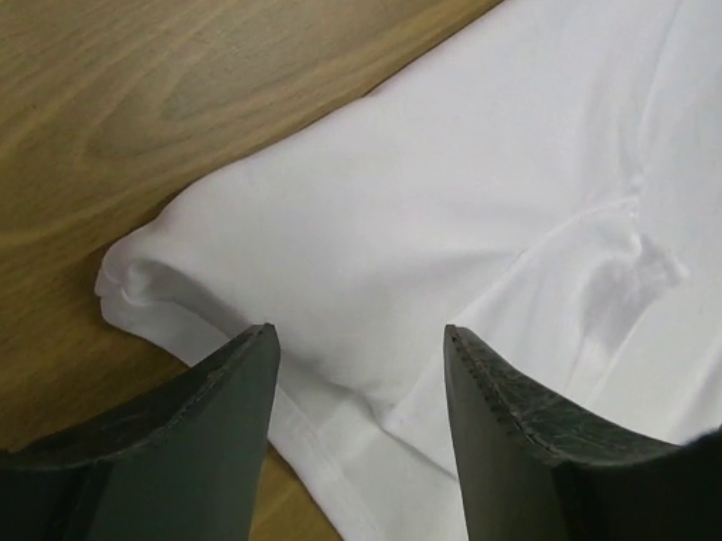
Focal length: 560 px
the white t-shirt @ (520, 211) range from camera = 24.9 centimeters
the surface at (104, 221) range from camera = 15.8 centimeters
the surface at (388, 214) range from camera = 20.9 centimeters
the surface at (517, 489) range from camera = 6.8 centimeters
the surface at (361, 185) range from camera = 20.1 centimeters
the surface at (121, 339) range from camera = 16.5 centimeters
